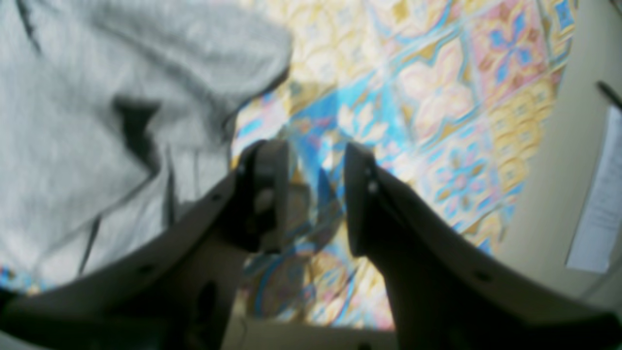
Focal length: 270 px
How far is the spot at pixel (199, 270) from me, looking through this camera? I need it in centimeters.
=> around 6.6cm
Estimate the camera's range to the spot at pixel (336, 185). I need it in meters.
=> around 0.219m
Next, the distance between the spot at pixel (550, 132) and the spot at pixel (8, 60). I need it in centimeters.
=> around 45.9cm
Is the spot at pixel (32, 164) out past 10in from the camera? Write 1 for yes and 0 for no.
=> 0
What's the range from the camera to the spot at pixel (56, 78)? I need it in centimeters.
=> around 15.0cm
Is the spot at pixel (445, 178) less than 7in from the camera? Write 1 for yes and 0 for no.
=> 0
